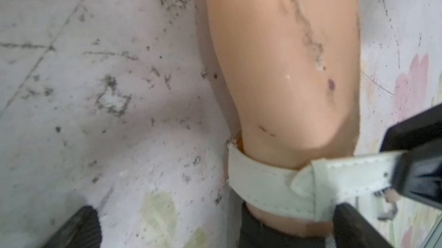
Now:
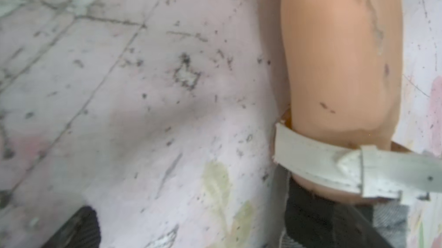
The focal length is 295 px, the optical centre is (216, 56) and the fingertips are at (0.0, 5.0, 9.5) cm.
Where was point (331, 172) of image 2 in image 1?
[282, 195]
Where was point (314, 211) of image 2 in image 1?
[264, 244]
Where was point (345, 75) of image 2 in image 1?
[281, 94]
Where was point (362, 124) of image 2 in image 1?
[308, 144]
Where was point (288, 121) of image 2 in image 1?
[239, 141]
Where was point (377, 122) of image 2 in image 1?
[325, 140]
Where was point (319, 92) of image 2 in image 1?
[256, 115]
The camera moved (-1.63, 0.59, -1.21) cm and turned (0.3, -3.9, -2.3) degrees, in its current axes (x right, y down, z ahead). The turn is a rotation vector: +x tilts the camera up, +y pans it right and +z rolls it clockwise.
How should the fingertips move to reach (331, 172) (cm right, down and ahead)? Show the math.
Same point in image 1: (282, 195)
Lens distortion: small
With the camera's turn undone = (282, 195) rotated by (-0.3, 3.9, 2.3) degrees = (298, 202)
Shift in x = 298 − 331 = -33 px
Pixels from centre = 298 − 216 = 82 px
Depth = (focal length × move right − pixels from centre × move ahead) / shift = (295 × (-1.63) − 82 × (-1.21)) / (-33) = (-480.85 − (-99.22)) / (-33) = -381.63 / (-33) = 11.6 cm
Right of the camera ≈ 4.5 cm
Down from the camera ≈ 4.3 cm
Offset = (right, down, depth) − fingertips = (4.5, 4.3, 11.6) − (0.0, 5.0, 9.5) = (4.5, -0.7, 2.1) cm
If I closed now, would that point be between the fingertips? no
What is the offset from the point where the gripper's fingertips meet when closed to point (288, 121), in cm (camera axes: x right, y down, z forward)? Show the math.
Same point in image 1: (239, 141)
Lens distortion: small
With the camera's turn undone = (239, 141) rotated by (-0.3, 3.9, 2.3) degrees = (256, 145)
Shift in x = 256 − 288 = -32 px
Pixels from centre = 256 − 216 = 40 px
Depth = (focal length × move right − pixels from centre × move ahead) / shift = (295 × (-1.63) − 40 × (-1.21)) / (-32) = (-480.85 − (-48.4)) / (-32) = -432.45 / (-32) = 13.5 cm
Right of the camera ≈ 3.3 cm
Down from the camera ≈ 2.8 cm
Offset = (right, down, depth) − fingertips = (3.3, 2.8, 13.5) − (0.0, 5.0, 9.5) = (3.3, -2.2, 4.0) cm
If I closed now, would that point be between the fingertips? no
